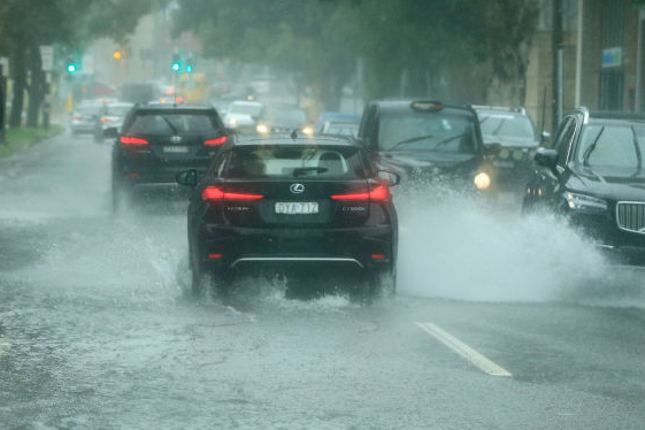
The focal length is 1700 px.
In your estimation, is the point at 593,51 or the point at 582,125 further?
the point at 593,51

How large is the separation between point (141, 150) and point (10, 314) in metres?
13.8

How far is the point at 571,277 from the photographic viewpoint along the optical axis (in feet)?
55.7

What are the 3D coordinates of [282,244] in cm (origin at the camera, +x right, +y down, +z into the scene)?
(-35, 26, 1496)

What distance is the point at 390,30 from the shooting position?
61.2 meters

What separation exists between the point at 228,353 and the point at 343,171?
12.0ft

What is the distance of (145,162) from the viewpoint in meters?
28.1

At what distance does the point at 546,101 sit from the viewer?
55470mm

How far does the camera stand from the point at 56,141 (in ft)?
221

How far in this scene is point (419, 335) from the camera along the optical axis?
43.3 ft

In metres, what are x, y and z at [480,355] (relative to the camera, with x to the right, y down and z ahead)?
(1.12, 1.00, 12.12)

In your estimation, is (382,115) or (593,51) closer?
(382,115)

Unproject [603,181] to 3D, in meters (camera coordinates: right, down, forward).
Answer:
(2.83, -0.34, 17.24)

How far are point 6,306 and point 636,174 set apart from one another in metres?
6.66

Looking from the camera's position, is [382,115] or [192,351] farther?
[382,115]

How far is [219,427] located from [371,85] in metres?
64.4

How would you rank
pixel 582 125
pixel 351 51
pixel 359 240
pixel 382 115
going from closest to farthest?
1. pixel 359 240
2. pixel 582 125
3. pixel 382 115
4. pixel 351 51

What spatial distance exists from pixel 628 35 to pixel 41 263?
3203 cm

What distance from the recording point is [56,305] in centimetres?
1516

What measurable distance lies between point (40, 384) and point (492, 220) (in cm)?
1245

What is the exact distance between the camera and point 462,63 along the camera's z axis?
60.3 metres

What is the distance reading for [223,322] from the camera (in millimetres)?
13820

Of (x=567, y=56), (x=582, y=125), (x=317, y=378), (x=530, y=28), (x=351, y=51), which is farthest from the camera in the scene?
(x=351, y=51)
